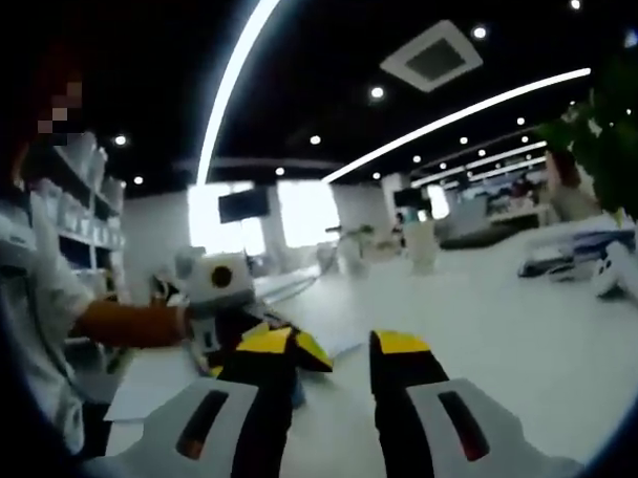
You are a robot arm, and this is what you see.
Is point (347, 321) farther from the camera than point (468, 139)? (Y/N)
N
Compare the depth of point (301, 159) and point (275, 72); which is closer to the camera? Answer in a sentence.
It's point (275, 72).
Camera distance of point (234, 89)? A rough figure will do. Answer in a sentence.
It's about 2.2 meters away.
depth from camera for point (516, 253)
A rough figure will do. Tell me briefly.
0.4 meters, roughly.
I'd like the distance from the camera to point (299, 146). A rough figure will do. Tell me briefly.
4.2 meters, roughly.
